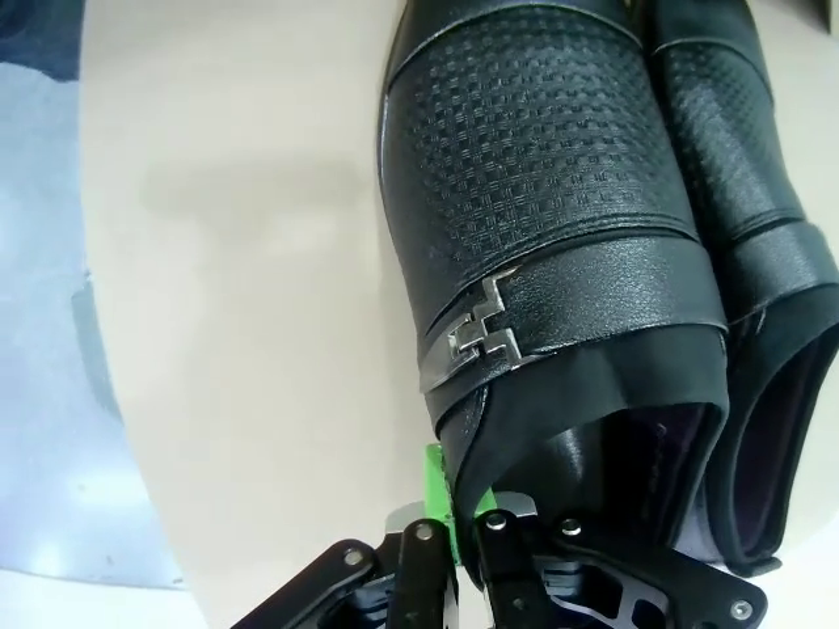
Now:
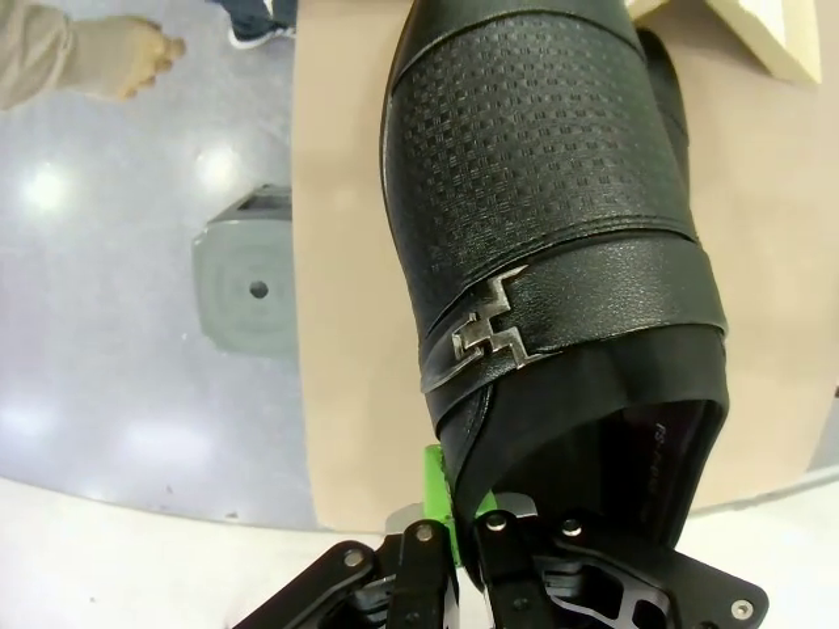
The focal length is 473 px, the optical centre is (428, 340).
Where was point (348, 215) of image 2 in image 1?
[182, 288]
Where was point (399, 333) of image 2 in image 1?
[309, 481]
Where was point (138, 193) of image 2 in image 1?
[27, 236]
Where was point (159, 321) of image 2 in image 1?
[65, 381]
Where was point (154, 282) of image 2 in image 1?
[53, 337]
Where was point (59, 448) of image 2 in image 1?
out of view
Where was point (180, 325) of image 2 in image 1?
[87, 383]
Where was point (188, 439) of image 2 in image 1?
[116, 507]
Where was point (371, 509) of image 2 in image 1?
out of view
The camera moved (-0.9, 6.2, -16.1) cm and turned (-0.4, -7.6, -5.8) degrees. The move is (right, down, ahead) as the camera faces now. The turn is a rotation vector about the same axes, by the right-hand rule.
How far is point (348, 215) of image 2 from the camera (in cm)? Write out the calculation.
Same point in image 1: (182, 288)
Lens distortion: too large to triangulate
Estimated depth ≈ 33.1 cm
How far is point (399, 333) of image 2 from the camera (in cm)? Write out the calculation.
Same point in image 1: (309, 481)
Lens distortion: small
With the camera's turn undone = (309, 481) rotated by (0.4, 7.6, 5.8) degrees = (361, 465)
Shift in y = 465 - 333 = 132 px
Pixels from centre = 465 - 340 = 125 px
Depth = (focal length * move down - pixels from centre * move ahead) / shift = (473 * 6.2 - 125 * (-16.1)) / 132 = (2932.6 - (-2012.5)) / 132 = 4945.1 / 132 = 37.5 cm
